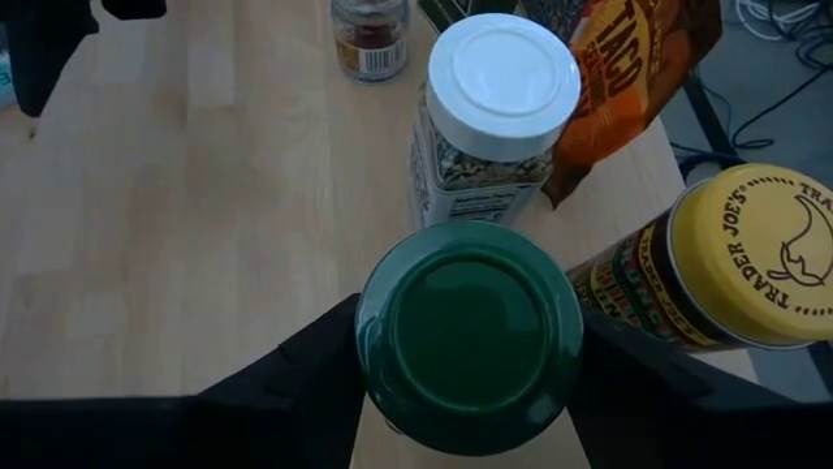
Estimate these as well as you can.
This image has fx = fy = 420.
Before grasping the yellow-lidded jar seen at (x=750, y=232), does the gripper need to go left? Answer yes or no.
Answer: no
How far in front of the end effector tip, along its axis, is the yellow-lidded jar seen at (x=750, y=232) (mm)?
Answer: 6 millimetres more.
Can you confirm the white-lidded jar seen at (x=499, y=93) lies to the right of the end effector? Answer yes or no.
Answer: yes
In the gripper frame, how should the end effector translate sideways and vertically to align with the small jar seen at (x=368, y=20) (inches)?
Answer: You'd move 1.4 inches to the left and 3.2 inches up.
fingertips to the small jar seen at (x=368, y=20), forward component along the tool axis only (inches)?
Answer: 5.2 inches or so.
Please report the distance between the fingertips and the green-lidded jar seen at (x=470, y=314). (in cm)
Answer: My estimate: 2.8 centimetres.
